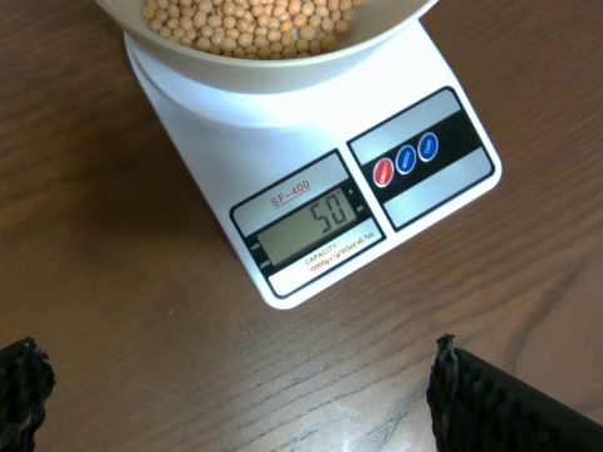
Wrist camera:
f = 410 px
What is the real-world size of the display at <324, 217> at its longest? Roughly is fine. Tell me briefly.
Somewhere around 51 mm.
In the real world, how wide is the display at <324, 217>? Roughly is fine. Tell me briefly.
Close to 18 mm.
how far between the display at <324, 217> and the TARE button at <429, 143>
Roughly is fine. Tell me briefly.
I'd say 70 mm.
